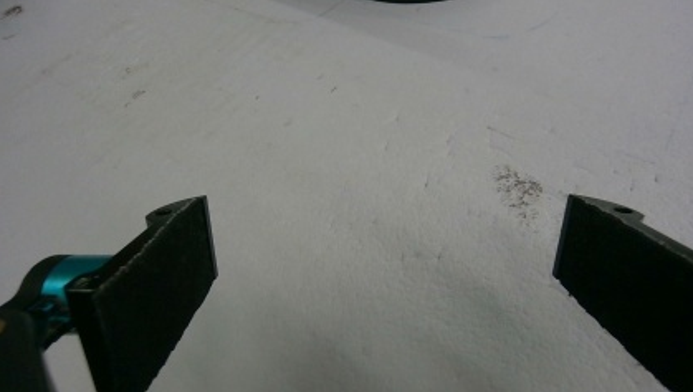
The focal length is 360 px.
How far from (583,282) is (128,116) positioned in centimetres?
23.6

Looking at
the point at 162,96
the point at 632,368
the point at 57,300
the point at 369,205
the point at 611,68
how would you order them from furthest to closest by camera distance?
the point at 162,96
the point at 611,68
the point at 369,205
the point at 632,368
the point at 57,300

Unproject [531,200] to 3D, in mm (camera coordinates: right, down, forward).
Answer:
(72, 2, 140)

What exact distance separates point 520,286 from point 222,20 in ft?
0.853

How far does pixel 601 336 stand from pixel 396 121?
0.117m

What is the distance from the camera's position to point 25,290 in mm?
66

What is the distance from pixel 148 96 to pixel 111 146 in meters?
0.041

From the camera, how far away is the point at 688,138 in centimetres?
14.6

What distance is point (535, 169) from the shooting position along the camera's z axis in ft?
0.488

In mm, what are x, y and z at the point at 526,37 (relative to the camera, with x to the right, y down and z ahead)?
(100, -88, 198)

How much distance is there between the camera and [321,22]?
0.239 m

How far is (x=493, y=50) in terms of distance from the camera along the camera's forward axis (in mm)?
196

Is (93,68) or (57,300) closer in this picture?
(57,300)

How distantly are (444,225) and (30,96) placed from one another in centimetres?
28.5

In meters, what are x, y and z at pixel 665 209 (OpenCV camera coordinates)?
(0.116, 0.005, 0.130)

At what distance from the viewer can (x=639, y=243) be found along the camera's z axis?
2.70 inches

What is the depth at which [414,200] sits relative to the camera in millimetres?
149

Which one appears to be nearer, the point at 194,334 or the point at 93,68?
the point at 194,334

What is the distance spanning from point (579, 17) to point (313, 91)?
15.6cm

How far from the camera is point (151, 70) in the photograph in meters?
0.238

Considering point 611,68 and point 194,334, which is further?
point 611,68

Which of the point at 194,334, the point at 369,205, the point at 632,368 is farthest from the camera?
the point at 369,205

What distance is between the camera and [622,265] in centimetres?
7.3
